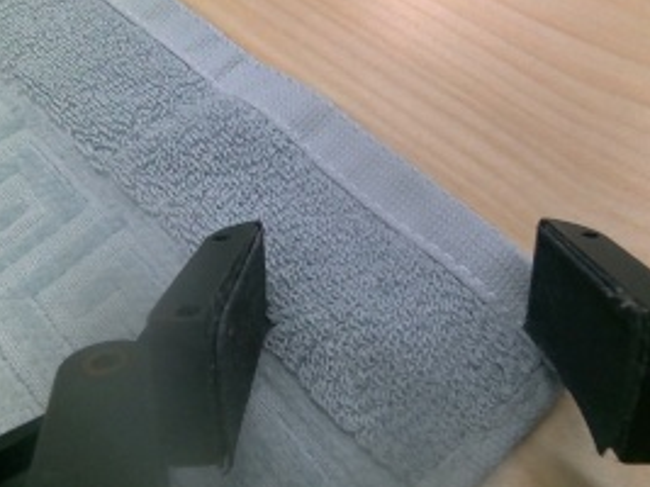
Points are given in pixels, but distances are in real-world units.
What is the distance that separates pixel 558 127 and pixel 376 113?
47 mm

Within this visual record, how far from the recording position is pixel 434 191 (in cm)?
11.5

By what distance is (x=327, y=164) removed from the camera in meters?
0.119

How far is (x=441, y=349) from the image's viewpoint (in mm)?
93

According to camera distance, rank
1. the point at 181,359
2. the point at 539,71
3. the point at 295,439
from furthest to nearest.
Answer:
the point at 539,71 > the point at 295,439 > the point at 181,359

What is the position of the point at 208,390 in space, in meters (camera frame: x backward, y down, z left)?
(-0.071, 0.019, 0.015)

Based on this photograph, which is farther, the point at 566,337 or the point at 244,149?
the point at 244,149

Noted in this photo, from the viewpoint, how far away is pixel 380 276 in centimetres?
10.1

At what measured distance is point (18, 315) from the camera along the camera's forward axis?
0.111 meters

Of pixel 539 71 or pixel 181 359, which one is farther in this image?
pixel 539 71

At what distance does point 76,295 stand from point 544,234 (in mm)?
92

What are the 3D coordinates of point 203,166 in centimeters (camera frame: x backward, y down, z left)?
(-12.6, -1.8, 2.8)

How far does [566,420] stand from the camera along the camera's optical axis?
3.49 inches

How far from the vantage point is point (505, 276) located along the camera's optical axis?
9.7cm

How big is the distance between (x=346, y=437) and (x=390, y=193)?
49 millimetres

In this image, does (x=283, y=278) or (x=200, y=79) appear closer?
(x=283, y=278)

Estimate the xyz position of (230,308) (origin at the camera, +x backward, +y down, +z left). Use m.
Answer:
(-0.076, 0.009, 0.013)

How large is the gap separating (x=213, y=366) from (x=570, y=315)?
0.053m

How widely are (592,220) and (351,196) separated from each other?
0.187 ft

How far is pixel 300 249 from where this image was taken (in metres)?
0.108

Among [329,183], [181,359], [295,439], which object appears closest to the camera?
[181,359]

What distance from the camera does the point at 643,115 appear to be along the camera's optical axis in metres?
0.133
